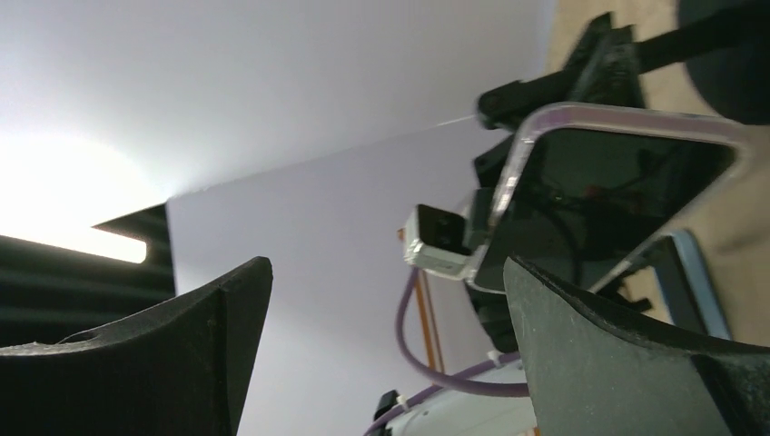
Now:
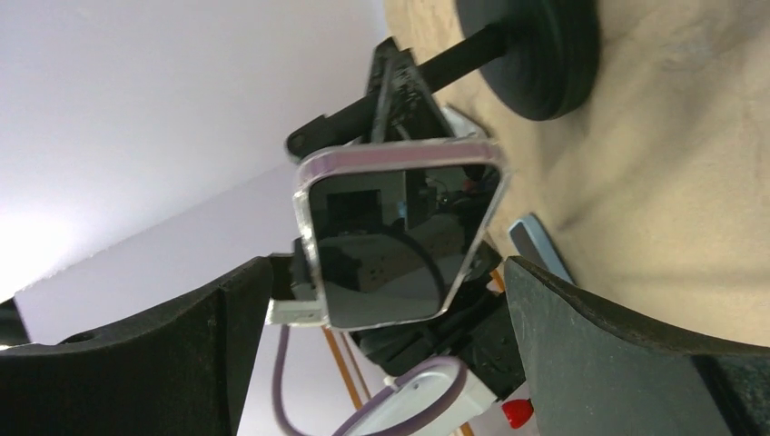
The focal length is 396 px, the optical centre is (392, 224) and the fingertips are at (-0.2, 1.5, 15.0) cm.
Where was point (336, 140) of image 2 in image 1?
[528, 106]
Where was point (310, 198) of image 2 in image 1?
[533, 148]
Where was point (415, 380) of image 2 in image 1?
[522, 361]
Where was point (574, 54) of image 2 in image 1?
out of view
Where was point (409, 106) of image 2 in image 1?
[612, 85]
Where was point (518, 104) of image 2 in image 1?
[727, 103]
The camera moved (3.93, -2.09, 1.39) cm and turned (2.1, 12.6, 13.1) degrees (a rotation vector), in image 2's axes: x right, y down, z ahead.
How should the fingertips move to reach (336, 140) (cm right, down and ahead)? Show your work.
In image 1: (528, 106)
Lens distortion: small
Corrected for the turn = (528, 106) rotated by (-2.1, -12.6, -13.1) degrees = (409, 109)
Parallax in x = 409 - 336 = 73 px
Pixels from centre = 409 - 392 = 17 px
Depth = (focal length * move right - pixels from centre * move ahead) / parallax = (396 * 3.93 - 17 * 1.39) / 73 = (1556.28 - 23.63) / 73 = 1532.65 / 73 = 21.0 cm
Right of the camera = (x - centre x) * depth / focal length = (336 - 392) * 21.0 / 396 = -3.0 cm
Down from the camera = (y - centre y) * depth / focal length = (140 - 224) * 21.0 / 396 = -4.5 cm
From the fingertips = (right, down, depth) - fingertips = (-3.0, -4.5, 21.0) - (-0.2, 1.5, 15.0) = (-2.8, -6.0, 6.0) cm
Between the fingers? no
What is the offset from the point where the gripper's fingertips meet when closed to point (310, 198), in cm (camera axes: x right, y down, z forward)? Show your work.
In image 1: (533, 148)
Lens distortion: small
Corrected for the turn = (533, 148) rotated by (-2.1, -12.6, -13.1) degrees = (423, 147)
Parallax in x = 423 - 310 = 113 px
Pixels from centre = 423 - 392 = 31 px
Depth = (focal length * move right - pixels from centre * move ahead) / parallax = (396 * 3.93 - 31 * 1.39) / 113 = (1556.28 - 43.09) / 113 = 1513.19 / 113 = 13.4 cm
Right of the camera = (x - centre x) * depth / focal length = (310 - 392) * 13.4 / 396 = -2.8 cm
Down from the camera = (y - centre y) * depth / focal length = (198 - 224) * 13.4 / 396 = -0.9 cm
From the fingertips = (right, down, depth) - fingertips = (-2.8, -0.9, 13.4) - (-0.2, 1.5, 15.0) = (-2.6, -2.4, -1.6) cm
Between the fingers? no
